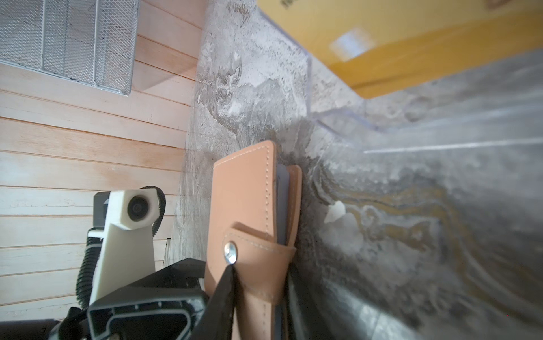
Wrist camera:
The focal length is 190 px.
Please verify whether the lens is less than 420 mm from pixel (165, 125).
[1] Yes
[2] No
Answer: 2
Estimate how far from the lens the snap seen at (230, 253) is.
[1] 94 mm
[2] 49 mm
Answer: 1
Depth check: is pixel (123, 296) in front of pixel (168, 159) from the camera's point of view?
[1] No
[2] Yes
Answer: 2
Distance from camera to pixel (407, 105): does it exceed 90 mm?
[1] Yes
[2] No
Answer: 2
